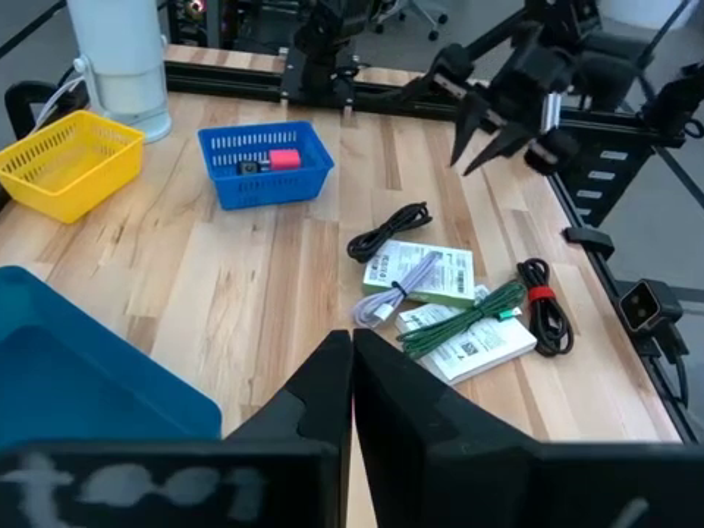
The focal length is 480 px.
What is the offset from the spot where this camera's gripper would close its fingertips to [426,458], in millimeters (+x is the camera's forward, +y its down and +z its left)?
(-50, 4, -8)

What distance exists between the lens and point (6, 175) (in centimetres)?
49.0

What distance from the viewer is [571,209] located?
2.289 ft

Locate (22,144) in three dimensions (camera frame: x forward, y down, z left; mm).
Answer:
(532, -143, 392)

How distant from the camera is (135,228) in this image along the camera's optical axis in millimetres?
537

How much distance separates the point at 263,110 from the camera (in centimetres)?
77.1

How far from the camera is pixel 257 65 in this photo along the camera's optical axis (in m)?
0.873

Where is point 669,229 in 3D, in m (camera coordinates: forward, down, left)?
(2.235, -0.154, -1.415)

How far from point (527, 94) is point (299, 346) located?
36.3cm

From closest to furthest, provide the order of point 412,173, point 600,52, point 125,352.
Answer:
1. point 125,352
2. point 600,52
3. point 412,173

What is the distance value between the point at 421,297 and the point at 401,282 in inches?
1.08

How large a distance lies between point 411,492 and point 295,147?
63.1 centimetres

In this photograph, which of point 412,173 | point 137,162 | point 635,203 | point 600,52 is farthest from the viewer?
point 635,203

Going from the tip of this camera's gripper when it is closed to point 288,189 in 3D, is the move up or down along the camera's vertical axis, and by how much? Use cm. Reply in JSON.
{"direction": "up", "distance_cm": 11.2}

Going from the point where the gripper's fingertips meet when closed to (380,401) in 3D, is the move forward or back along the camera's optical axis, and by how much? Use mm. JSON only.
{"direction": "back", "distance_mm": 31}

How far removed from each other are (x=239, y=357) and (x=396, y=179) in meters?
0.364

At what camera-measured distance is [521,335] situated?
1.618ft

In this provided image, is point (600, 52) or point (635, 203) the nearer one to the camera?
point (600, 52)

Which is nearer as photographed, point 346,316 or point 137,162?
point 346,316

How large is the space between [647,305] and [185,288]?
0.483m

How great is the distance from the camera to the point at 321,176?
0.591 metres

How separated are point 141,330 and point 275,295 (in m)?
0.138

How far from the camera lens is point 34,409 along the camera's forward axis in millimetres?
370

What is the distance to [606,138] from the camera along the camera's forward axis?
0.860 meters

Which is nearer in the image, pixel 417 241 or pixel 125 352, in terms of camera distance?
pixel 125 352

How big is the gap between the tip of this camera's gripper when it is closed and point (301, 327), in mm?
373

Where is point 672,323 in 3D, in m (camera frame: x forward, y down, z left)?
(0.505, 0.060, -0.323)
